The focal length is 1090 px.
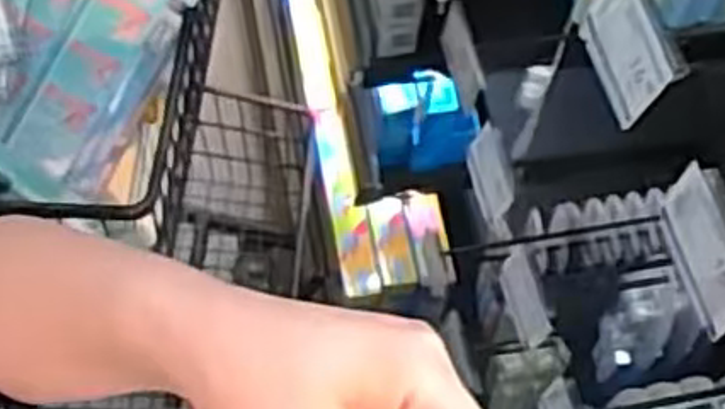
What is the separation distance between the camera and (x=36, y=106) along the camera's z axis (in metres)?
0.724

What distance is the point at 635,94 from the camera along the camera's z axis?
490mm

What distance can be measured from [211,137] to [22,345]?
100.7 cm

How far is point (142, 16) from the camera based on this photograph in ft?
2.343

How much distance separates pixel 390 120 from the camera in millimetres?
1192

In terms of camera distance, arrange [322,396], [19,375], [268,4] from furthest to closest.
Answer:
[268,4] > [19,375] > [322,396]

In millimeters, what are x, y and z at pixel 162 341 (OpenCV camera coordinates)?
(-66, 45, 361)

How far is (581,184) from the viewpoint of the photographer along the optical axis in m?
1.203

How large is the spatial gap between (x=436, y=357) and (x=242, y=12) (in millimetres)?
1288

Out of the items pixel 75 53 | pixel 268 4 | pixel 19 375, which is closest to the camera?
pixel 19 375

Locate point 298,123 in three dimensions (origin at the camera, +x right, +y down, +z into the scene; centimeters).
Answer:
(-7.9, -10.0, 135.0)

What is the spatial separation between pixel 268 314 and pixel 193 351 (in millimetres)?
27

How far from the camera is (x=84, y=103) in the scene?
2.384 feet

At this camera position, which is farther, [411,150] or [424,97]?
[411,150]

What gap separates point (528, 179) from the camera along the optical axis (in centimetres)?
123.5

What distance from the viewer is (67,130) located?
0.730 meters

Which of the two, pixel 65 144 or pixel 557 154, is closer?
pixel 65 144

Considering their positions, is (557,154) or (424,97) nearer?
(424,97)

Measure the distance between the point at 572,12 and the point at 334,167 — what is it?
52.4 cm

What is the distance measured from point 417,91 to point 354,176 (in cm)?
17.6

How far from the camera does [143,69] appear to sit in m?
0.758

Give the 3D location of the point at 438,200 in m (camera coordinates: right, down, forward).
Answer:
(0.086, -0.005, 1.233)

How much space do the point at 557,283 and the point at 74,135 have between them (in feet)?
1.956
